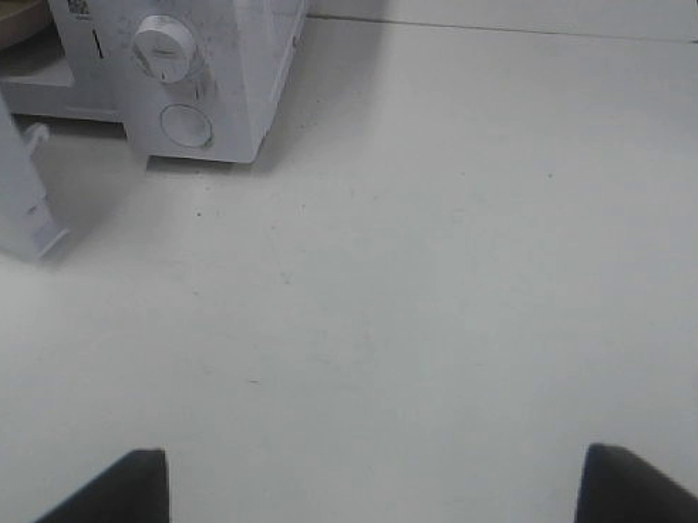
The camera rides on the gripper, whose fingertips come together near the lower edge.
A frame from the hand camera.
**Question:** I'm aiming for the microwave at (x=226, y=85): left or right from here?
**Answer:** Left.

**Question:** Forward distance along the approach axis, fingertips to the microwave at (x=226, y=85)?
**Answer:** 39.7 centimetres.

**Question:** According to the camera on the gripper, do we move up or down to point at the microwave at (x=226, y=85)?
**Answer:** Up.

